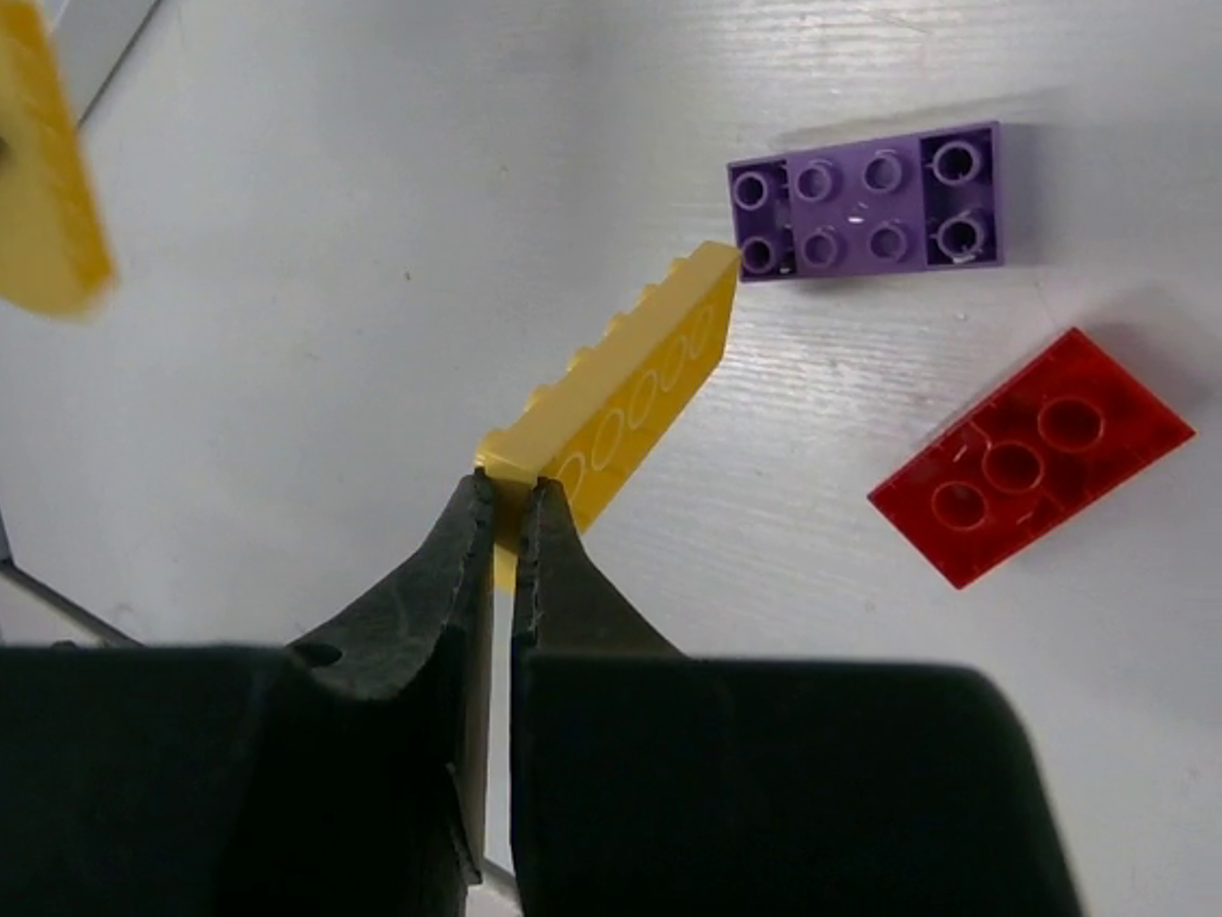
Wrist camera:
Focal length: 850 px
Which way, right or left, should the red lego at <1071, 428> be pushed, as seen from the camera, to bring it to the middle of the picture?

left

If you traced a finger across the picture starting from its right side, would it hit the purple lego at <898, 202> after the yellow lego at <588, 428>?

no

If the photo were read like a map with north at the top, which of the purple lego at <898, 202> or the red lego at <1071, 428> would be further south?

the red lego

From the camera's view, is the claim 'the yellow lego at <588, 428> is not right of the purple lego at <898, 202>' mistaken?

no

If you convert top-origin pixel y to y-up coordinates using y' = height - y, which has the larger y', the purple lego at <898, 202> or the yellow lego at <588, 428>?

the purple lego

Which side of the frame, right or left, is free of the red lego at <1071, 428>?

left

